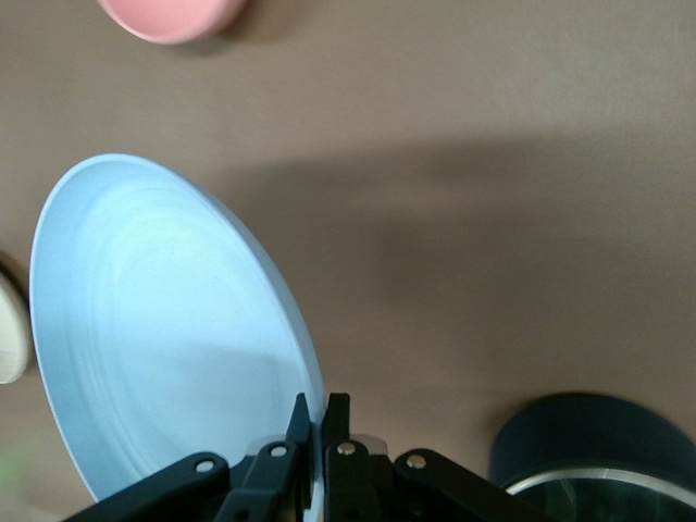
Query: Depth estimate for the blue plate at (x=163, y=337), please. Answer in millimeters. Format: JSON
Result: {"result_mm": 226}
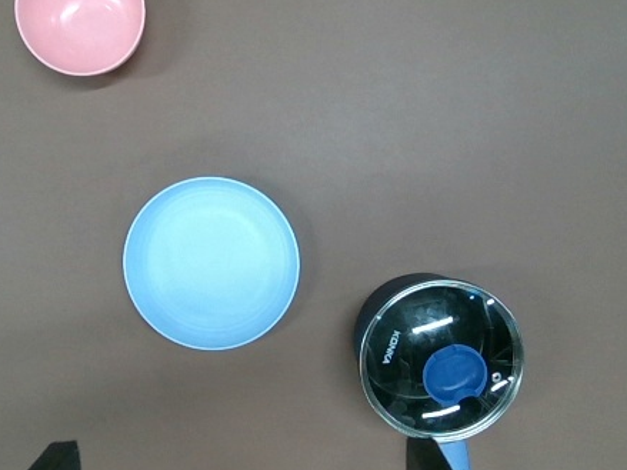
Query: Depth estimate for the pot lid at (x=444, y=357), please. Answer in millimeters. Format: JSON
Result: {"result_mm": 541}
